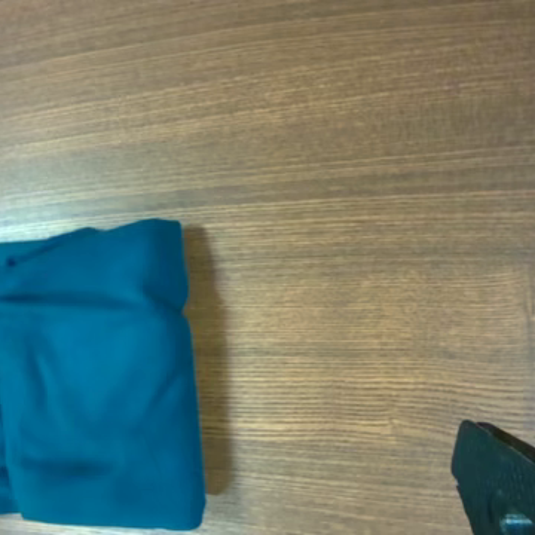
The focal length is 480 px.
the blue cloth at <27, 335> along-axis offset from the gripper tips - 7.9 in.
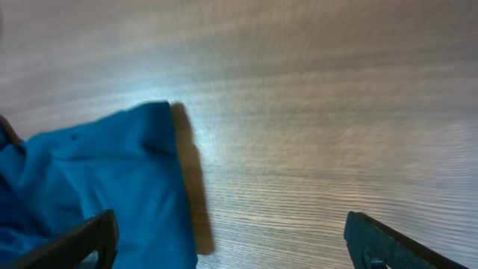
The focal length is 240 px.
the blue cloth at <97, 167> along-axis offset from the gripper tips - 7.1 in.
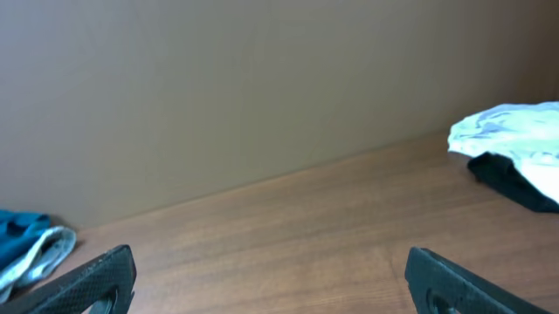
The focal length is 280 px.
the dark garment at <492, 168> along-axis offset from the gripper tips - 11.4 in.
